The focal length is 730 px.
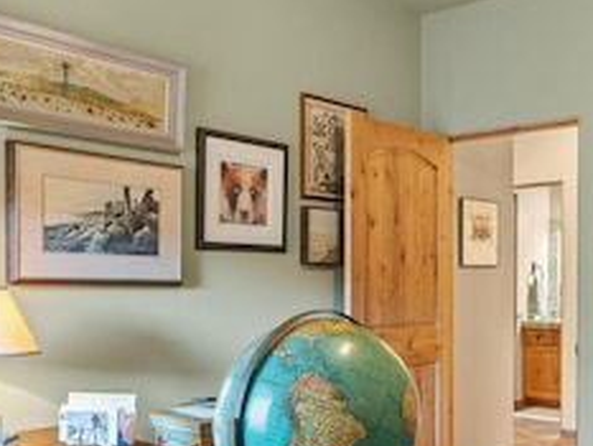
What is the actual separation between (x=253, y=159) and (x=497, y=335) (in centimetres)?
237

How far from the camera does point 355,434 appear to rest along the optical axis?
3.65 ft

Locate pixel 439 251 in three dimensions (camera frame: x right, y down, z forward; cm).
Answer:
(83, 16, 410)

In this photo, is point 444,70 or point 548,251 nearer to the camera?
point 444,70

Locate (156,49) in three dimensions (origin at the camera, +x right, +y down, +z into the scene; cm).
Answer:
(-54, -70, 326)

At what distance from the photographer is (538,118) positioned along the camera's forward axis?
12.5 feet

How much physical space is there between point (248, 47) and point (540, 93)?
153 cm

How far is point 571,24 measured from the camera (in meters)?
3.70

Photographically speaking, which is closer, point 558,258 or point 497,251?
point 497,251

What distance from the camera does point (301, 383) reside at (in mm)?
1131

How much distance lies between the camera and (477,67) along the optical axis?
13.6ft

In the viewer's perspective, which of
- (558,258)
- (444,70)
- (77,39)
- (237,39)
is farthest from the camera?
(558,258)

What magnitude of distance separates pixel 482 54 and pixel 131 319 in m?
2.41

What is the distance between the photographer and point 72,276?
291 centimetres

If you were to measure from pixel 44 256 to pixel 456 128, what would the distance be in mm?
2379

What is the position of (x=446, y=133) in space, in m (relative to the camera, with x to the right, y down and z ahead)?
(0.90, -0.52, 4.27)

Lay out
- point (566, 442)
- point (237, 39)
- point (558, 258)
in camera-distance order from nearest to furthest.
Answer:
point (237, 39) → point (566, 442) → point (558, 258)

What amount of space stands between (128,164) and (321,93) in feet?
3.93

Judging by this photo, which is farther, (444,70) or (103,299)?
(444,70)

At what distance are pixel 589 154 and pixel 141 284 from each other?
222 cm

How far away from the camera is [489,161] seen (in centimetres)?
504

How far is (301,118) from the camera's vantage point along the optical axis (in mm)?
3775

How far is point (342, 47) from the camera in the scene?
4.00 meters
